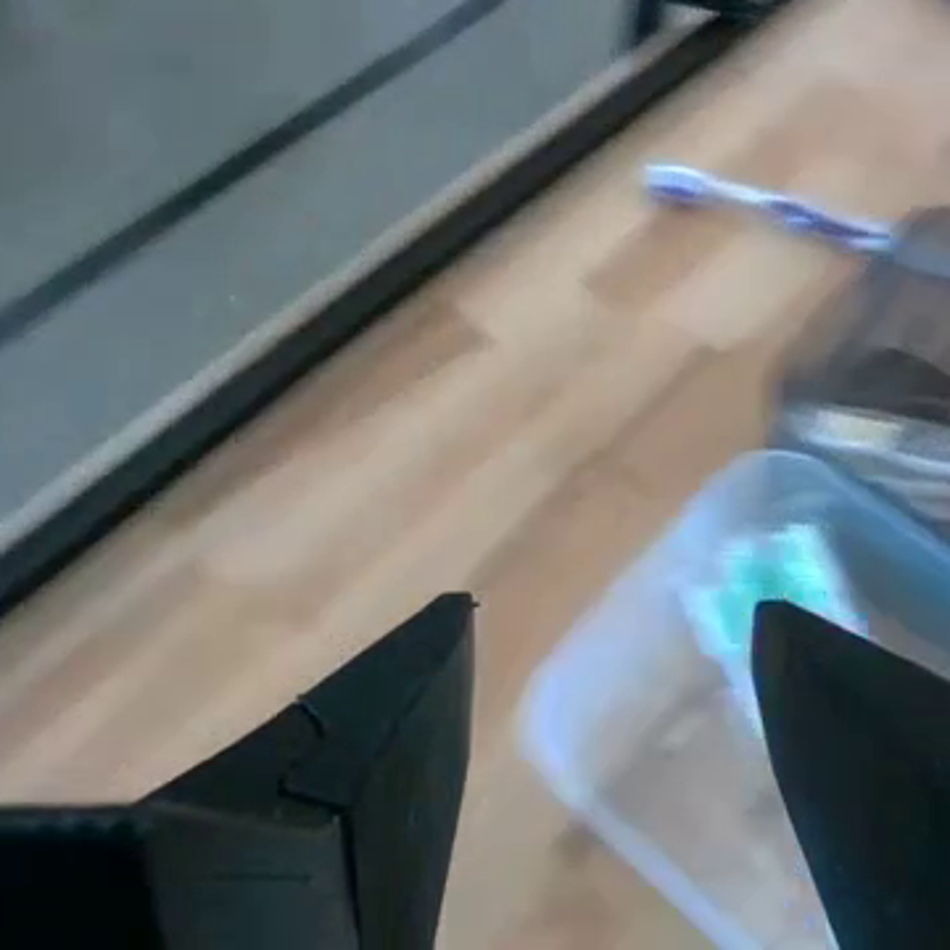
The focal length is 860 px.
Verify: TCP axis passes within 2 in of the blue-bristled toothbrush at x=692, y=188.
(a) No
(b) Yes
a
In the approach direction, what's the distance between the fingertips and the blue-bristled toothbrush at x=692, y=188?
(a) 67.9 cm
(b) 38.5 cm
b
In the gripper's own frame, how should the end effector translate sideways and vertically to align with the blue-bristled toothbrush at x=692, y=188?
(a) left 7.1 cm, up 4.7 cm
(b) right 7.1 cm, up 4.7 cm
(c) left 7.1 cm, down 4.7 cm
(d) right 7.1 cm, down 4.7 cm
b
